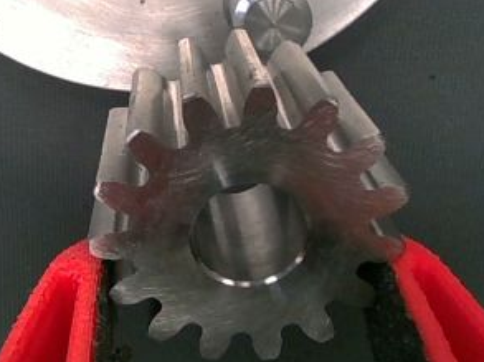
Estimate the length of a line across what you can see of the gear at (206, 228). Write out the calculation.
Actual span ≈ 4.0 cm
Edges: (125, 304), (350, 97)
Span in the image = √((350 - 125)² + (304 - 97)²) = 306 px
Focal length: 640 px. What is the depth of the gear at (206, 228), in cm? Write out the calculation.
Distance from the camera = focal length × actual span / span in the image = 640 × 4.0 / 306 = 8.4 cm
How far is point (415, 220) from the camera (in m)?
0.161
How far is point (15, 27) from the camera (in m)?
0.146
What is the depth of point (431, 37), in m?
0.147
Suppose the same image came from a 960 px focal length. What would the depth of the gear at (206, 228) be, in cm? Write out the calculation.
Distance from the camera = focal length × actual span / span in the image = 960 × 4.0 / 306 = 12.5 cm
